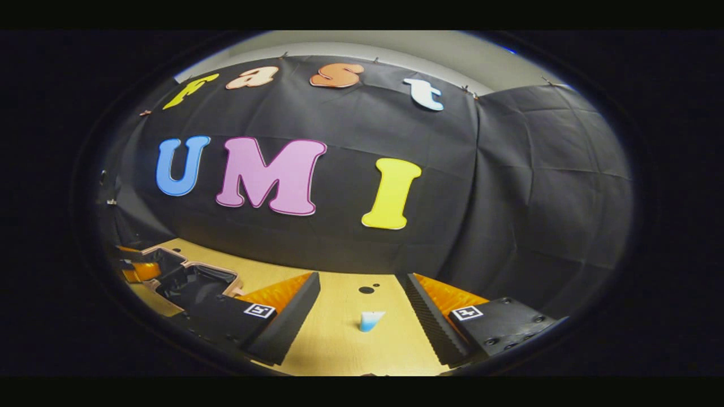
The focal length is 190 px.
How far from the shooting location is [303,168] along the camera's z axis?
524 millimetres

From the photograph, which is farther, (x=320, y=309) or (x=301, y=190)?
(x=301, y=190)

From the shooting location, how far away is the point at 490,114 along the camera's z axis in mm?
606

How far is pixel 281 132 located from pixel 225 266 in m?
0.59

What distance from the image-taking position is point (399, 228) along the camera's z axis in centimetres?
64.2

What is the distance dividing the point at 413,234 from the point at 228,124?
2.766 ft

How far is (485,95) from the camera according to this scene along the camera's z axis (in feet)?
2.01

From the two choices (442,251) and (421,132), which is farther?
(442,251)

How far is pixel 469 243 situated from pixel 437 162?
1.392 ft

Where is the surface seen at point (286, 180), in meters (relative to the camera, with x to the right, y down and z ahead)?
(-0.237, -0.100, 0.519)

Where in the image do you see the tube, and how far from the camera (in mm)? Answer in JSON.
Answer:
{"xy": [370, 320], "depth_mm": 354}

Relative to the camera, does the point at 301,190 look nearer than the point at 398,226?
Yes

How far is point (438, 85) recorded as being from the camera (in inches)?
22.62

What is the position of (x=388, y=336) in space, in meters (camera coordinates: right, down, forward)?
(0.071, 0.385, 0.356)

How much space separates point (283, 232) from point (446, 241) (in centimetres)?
66.1

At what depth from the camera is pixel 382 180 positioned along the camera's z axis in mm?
590

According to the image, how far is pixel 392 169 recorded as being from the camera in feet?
1.94

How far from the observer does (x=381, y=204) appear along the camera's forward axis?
60.6 cm
